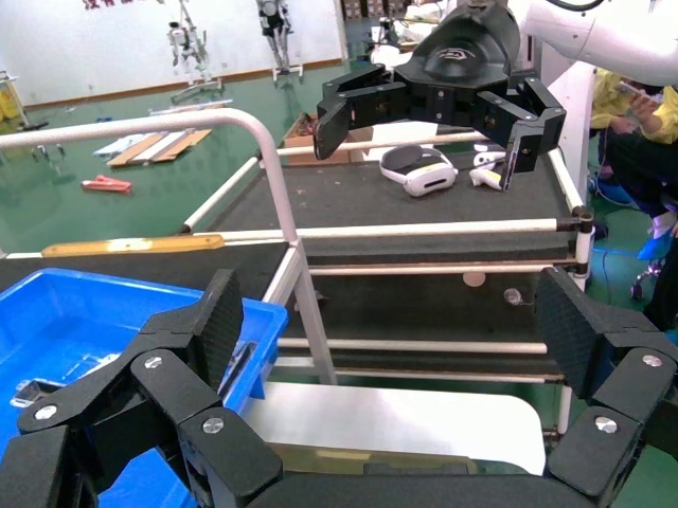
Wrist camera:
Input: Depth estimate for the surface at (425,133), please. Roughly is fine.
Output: 179 cm
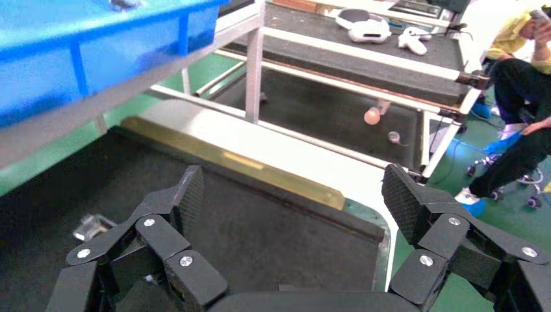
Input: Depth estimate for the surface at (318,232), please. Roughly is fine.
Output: 40 cm
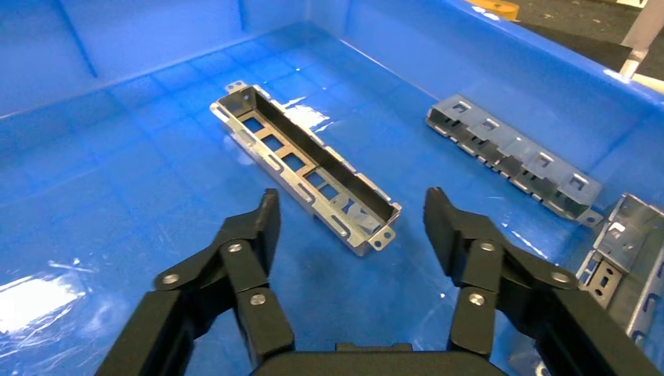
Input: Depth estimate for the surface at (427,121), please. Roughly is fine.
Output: 25 cm
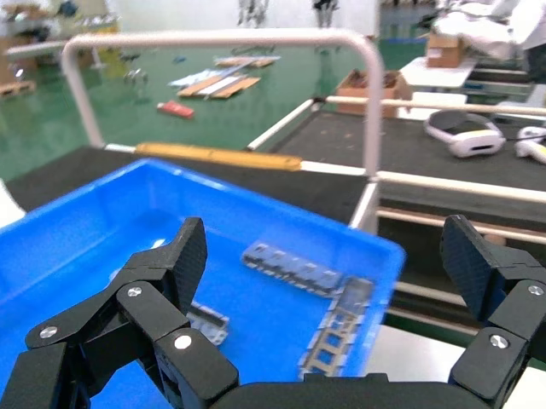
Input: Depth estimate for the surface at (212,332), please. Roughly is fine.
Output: 35 cm
